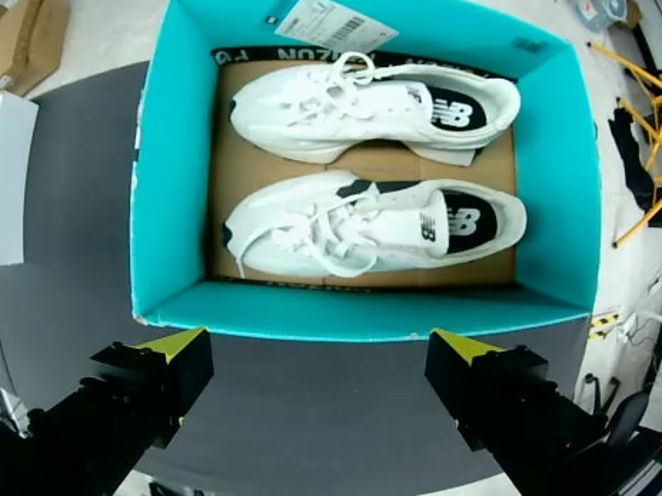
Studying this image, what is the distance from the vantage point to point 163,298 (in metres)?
0.226

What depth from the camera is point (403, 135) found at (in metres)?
0.256

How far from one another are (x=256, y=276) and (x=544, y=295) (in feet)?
1.083

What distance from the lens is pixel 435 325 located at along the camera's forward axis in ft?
0.699

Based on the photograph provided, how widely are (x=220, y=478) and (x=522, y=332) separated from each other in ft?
1.731

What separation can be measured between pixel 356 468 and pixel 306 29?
58.4 cm

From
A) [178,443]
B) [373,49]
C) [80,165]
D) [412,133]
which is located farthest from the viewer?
[178,443]

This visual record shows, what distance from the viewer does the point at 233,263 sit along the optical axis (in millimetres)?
337

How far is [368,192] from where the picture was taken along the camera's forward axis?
264 millimetres

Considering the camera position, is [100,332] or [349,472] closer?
[100,332]

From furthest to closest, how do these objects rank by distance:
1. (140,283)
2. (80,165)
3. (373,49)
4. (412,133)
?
(80,165) → (373,49) → (412,133) → (140,283)

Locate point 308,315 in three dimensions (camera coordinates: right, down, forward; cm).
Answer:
(-1.8, 5.3, 23.3)

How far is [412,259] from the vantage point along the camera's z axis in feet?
0.796

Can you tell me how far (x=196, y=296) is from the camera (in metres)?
0.252

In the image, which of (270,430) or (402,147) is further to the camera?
(270,430)

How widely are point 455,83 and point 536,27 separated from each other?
116 millimetres

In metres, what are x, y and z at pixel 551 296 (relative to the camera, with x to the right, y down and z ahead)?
(0.245, 0.058, 0.269)

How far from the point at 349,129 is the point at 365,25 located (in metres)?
0.115

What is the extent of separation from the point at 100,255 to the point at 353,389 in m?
0.394

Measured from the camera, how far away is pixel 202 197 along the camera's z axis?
0.311 metres

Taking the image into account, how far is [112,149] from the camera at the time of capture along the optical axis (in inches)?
12.91

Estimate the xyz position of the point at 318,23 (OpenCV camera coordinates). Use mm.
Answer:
(-11, -220, 239)
